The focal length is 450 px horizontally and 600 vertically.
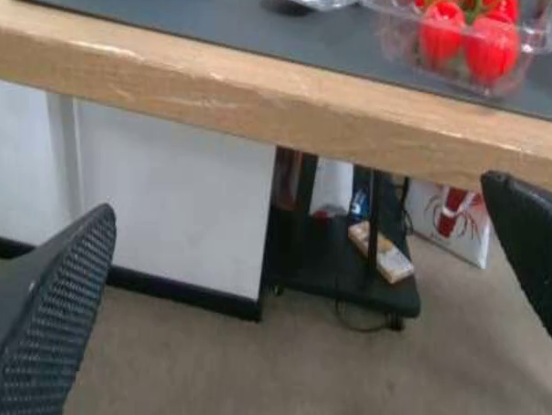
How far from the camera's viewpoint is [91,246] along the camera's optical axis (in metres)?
0.103

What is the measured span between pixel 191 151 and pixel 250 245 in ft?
0.703

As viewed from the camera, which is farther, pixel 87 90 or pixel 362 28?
pixel 362 28

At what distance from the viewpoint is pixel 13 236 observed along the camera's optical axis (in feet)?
3.537

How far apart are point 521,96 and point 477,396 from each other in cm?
97.9

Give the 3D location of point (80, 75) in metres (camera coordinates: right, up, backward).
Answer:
(-0.092, 0.046, -0.202)

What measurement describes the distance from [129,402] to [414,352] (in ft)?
2.234

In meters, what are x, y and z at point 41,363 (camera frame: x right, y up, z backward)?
(-0.045, -0.022, -0.084)

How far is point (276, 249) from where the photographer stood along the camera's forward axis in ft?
3.893

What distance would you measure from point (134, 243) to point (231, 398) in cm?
35.3

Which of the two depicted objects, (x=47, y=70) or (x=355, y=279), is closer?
(x=47, y=70)

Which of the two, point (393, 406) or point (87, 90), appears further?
point (393, 406)

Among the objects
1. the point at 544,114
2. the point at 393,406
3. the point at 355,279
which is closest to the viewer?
the point at 544,114

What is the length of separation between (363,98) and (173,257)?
0.906 meters

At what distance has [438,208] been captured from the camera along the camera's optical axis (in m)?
1.403

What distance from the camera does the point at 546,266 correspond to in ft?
0.307

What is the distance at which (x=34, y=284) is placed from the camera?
8.3 centimetres

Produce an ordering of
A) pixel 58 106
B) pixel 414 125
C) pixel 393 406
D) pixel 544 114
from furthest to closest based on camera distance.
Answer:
1. pixel 393 406
2. pixel 58 106
3. pixel 544 114
4. pixel 414 125

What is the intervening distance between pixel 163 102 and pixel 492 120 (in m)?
0.155

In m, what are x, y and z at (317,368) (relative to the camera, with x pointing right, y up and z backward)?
(0.097, -0.277, -1.046)

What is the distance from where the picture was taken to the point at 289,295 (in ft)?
3.909

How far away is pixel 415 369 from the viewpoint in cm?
109.6

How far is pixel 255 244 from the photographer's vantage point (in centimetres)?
102.3
